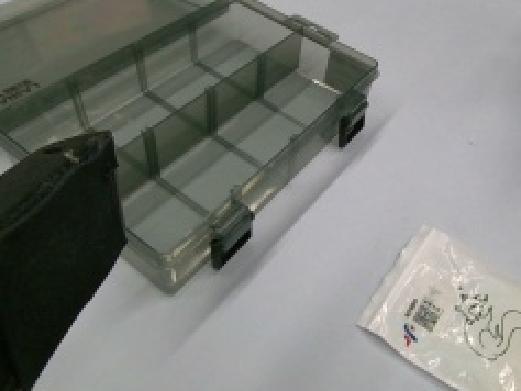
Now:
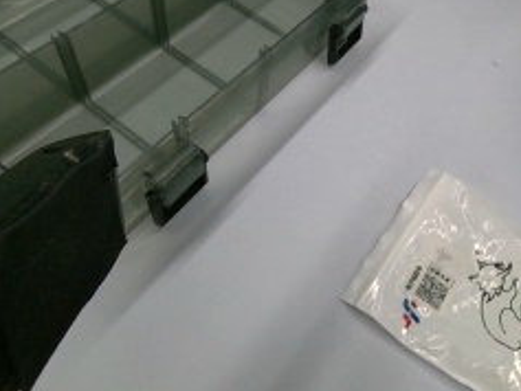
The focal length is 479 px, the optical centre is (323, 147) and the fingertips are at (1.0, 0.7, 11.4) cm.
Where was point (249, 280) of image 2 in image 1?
[285, 310]
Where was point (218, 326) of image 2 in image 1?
[262, 344]
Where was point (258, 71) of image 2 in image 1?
[289, 153]
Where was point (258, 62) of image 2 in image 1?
[289, 146]
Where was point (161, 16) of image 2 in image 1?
[213, 114]
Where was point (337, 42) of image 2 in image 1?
[345, 130]
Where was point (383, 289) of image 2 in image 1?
[387, 316]
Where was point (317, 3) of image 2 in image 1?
[330, 101]
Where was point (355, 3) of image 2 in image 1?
[358, 100]
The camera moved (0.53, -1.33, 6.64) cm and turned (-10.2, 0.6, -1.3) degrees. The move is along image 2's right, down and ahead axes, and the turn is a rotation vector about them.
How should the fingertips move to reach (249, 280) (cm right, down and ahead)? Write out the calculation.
Same point in image 1: (285, 310)
Lens distortion: small
Without the rotation = (285, 310) rotated by (10.2, -0.6, 1.3) degrees = (279, 219)
Parallax in y = 219 - 280 = -61 px
Pixels from centre = 219 - 147 = 72 px
Depth = (focal length * move down - pixels from centre * move ahead) / parallax = (479 * (-1.33) - 72 * 6.64) / (-61) = (-637.07 - 478.08) / (-61) = -1115.15 / (-61) = 18.3 cm
Right of the camera = (x - centre x) * depth / focal length = (249 - 323) * 18.3 / 479 = -2.8 cm
Down from the camera = (y - centre y) * depth / focal length = (280 - 147) * 18.3 / 479 = 5.1 cm
From the fingertips = (right, down, depth) - fingertips = (-2.8, 5.1, 18.3) - (1.0, 0.7, 11.4) = (-3.8, 4.4, 6.9) cm
Between the fingers? no
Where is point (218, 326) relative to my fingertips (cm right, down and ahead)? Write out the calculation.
Same point in image 1: (262, 344)
Lens distortion: small
Without the rotation = (262, 344) rotated by (10.2, -0.6, 1.3) degrees = (257, 249)
Parallax in y = 249 - 326 = -77 px
Pixels from centre = 249 - 147 = 102 px
Depth = (focal length * move down - pixels from centre * move ahead) / parallax = (479 * (-1.33) - 102 * 6.64) / (-77) = (-637.07 - 677.28) / (-77) = -1314.35 / (-77) = 17.1 cm
Right of the camera = (x - centre x) * depth / focal length = (218 - 323) * 17.1 / 479 = -3.7 cm
Down from the camera = (y - centre y) * depth / focal length = (326 - 147) * 17.1 / 479 = 6.4 cm
From the fingertips = (right, down, depth) - fingertips = (-3.7, 6.4, 17.1) - (1.0, 0.7, 11.4) = (-4.7, 5.7, 5.7) cm
Between the fingers? no
